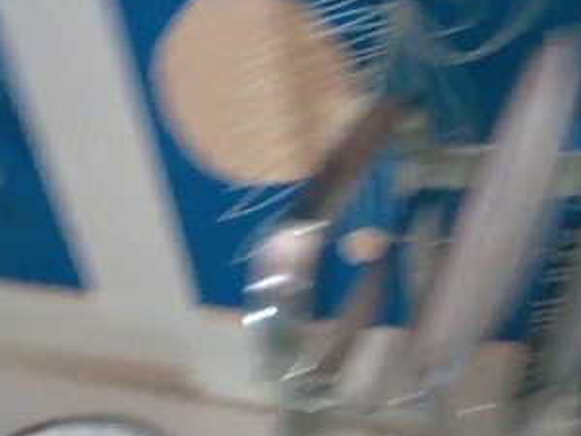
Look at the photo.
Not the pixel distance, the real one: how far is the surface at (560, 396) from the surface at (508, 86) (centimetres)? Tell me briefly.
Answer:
Around 31 centimeters.
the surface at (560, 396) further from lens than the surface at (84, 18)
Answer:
nope
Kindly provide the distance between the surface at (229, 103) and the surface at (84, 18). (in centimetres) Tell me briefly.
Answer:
My estimate is 14 centimeters.
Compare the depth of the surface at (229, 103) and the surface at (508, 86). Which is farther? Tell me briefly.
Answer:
The surface at (229, 103), by depth.
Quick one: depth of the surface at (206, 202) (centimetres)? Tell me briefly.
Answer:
It's about 69 centimeters away.
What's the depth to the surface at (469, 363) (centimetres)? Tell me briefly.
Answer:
The surface at (469, 363) sits about 30 centimeters away.
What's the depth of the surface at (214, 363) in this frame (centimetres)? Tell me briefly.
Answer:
It's 80 centimeters away.
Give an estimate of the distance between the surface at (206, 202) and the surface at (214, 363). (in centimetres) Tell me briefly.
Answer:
About 20 centimeters, straight-line.
